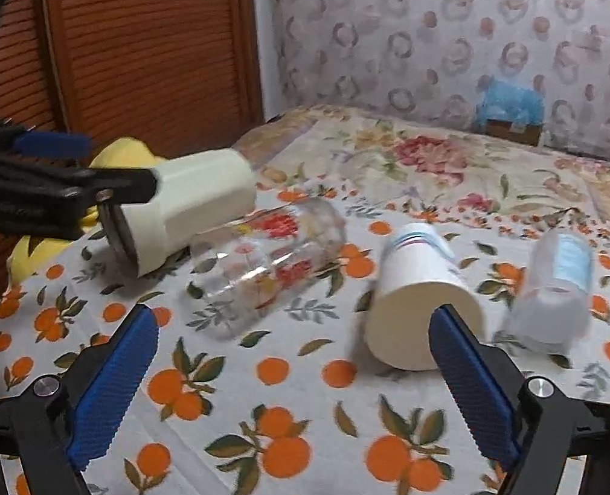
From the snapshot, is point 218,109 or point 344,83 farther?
point 344,83

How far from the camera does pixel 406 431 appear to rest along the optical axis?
0.186m

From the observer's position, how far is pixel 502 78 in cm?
164.0

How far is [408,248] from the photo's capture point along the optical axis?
226mm

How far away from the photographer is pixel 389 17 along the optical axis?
5.600 ft

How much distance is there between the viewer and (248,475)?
0.169 meters

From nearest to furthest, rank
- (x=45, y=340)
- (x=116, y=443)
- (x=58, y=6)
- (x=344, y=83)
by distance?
1. (x=116, y=443)
2. (x=45, y=340)
3. (x=58, y=6)
4. (x=344, y=83)

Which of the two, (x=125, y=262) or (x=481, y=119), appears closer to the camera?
(x=125, y=262)

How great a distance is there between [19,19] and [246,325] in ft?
2.690

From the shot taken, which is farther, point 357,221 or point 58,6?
point 58,6

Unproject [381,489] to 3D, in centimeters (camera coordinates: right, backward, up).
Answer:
(3.9, -15.9, -12.5)

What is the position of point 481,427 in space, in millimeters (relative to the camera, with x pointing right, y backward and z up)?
(43, -77, -45)

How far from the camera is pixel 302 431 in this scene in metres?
0.191

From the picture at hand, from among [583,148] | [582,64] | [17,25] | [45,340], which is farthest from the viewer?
[583,148]

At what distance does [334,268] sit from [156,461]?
0.198m

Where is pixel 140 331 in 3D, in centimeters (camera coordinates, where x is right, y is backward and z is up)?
(-4.9, -10.2, -2.6)

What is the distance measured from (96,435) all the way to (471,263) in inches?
11.66

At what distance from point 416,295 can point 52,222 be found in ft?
0.563

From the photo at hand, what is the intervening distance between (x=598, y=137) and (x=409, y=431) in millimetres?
2118

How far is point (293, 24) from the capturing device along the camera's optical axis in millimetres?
1937

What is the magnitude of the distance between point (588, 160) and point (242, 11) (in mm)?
1423

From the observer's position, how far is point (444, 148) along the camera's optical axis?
3.818 feet

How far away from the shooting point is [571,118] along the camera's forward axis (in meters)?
1.530
